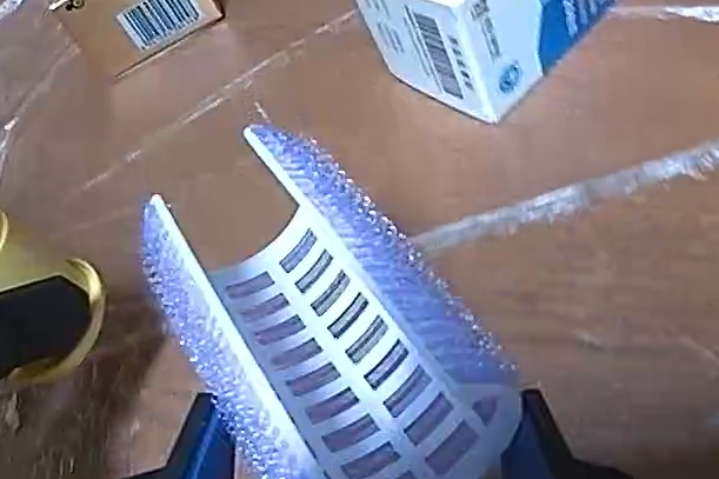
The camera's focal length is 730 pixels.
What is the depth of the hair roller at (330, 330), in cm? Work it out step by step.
Actual size ≈ 3.9 cm
Edges: (224, 408), (425, 261)
Size in the image = √((425 - 224)² + (408 - 261)²) = 249 px
Distance = focal length · actual size / size in the image = 730 · 3.9 / 249 = 11.4 cm
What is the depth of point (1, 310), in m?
0.14
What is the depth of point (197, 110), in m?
0.25
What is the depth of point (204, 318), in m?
0.12
